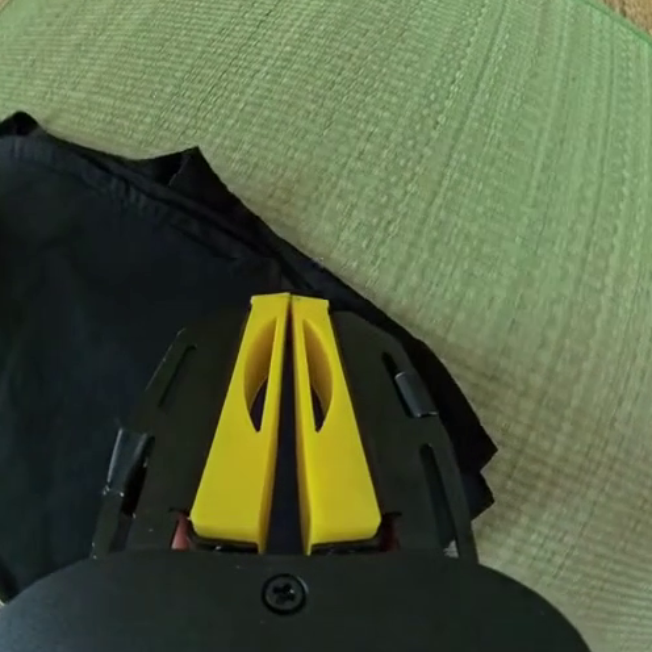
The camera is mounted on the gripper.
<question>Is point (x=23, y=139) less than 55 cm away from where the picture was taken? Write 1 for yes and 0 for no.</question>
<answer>1</answer>
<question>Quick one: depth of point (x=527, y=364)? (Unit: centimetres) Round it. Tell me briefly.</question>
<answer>Looking through the camera, point (x=527, y=364) is about 21 cm away.</answer>
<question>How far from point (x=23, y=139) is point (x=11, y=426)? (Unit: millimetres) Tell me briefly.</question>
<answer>From point (x=11, y=426) to point (x=23, y=139) it is 245 mm.</answer>
